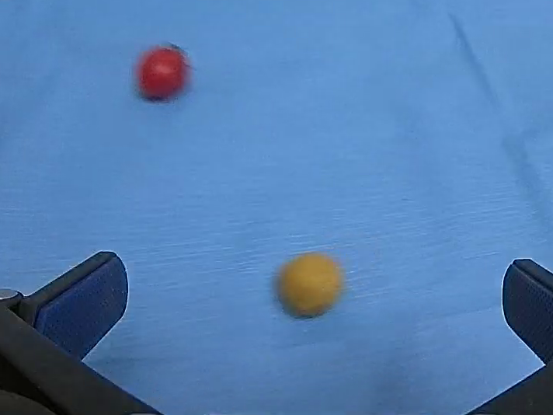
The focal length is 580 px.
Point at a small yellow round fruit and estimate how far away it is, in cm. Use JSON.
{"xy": [309, 285], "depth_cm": 22.7}
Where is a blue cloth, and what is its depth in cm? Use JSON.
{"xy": [552, 106], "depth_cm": 31.0}
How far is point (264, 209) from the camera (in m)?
0.274
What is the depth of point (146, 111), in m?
0.329
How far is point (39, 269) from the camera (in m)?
0.255
